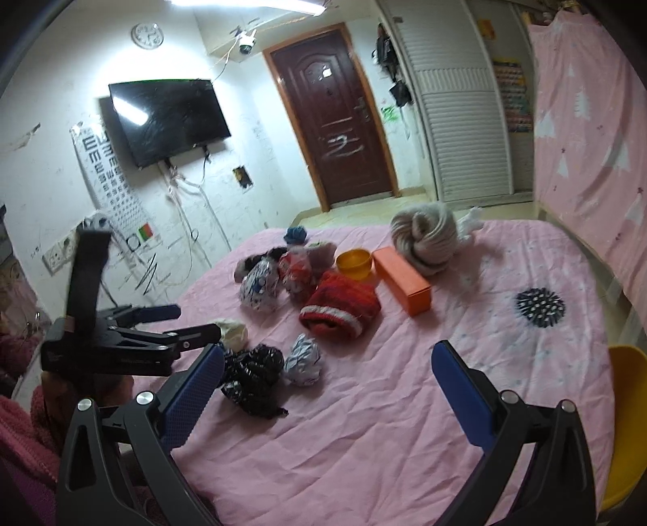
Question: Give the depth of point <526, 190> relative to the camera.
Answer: 5.4 feet.

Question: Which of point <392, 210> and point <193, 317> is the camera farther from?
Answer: Point <392, 210>.

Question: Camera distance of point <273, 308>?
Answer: 0.9 feet.

